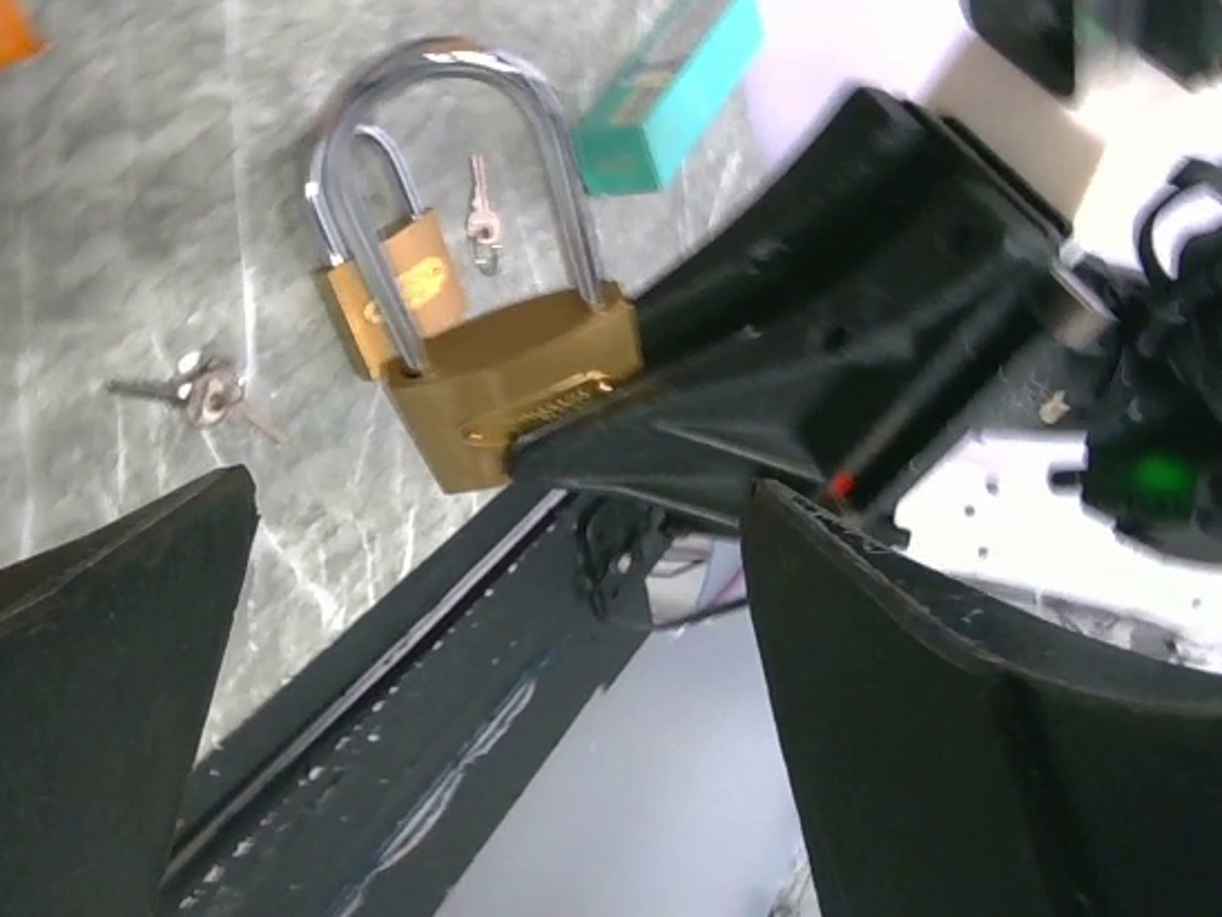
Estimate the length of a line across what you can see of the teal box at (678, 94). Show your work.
Real span ≈ 6.3 cm
Edge pixels: (630, 58), (712, 120)
Apparent span = √((712 − 630)² + (120 − 58)²) = 103 px
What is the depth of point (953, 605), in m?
0.09
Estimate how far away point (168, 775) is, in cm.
11.4
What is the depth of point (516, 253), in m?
0.45
